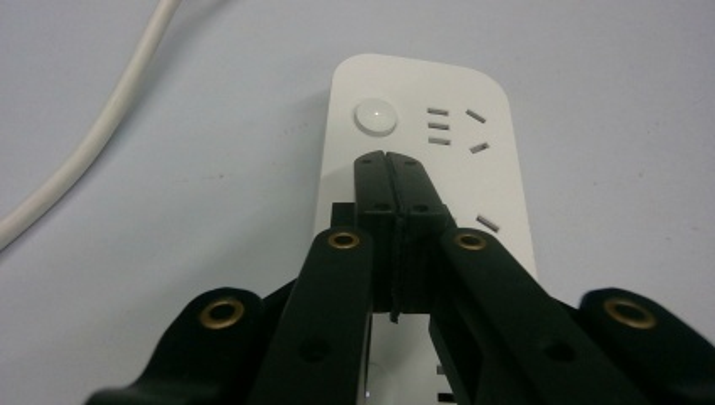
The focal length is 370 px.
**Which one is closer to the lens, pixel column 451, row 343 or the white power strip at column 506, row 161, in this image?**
pixel column 451, row 343

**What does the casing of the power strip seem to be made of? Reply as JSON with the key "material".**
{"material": "plastic"}

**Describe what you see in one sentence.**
My black gripper, with its jaws closed, is over a white power strip on a pale surface, with a white cable curving at the upper left.

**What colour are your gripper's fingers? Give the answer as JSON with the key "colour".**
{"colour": "black"}

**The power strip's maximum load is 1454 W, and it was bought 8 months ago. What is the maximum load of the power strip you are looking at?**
Its maximum load is 1454 W.

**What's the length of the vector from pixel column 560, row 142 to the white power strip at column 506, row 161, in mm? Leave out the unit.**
68

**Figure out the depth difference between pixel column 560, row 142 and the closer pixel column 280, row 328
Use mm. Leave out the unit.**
120

